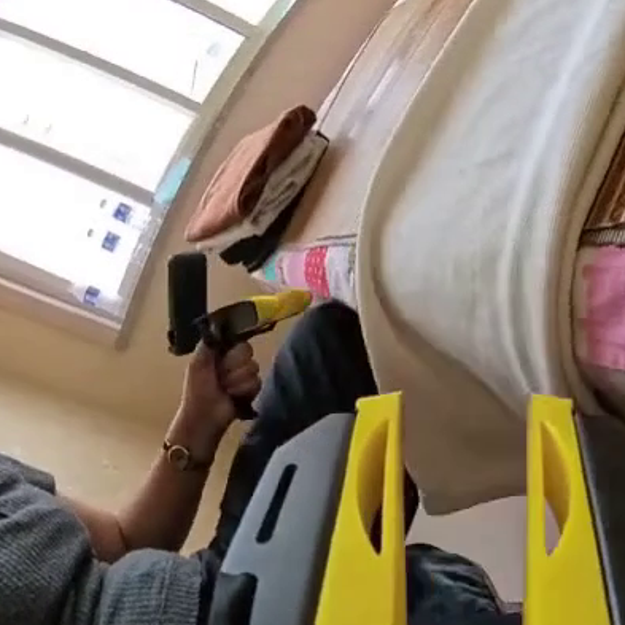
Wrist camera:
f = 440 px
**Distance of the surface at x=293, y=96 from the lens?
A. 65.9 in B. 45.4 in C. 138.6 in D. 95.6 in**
A

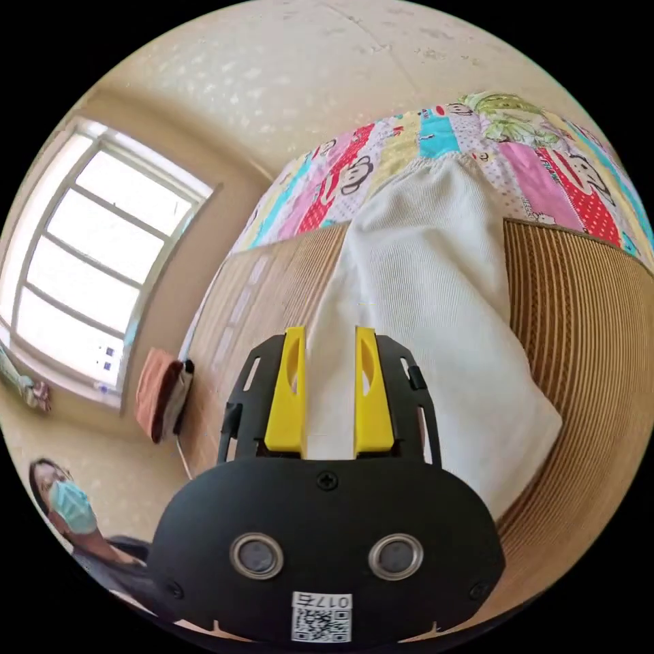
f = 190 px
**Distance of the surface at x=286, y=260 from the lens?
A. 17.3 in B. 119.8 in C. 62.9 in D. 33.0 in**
A

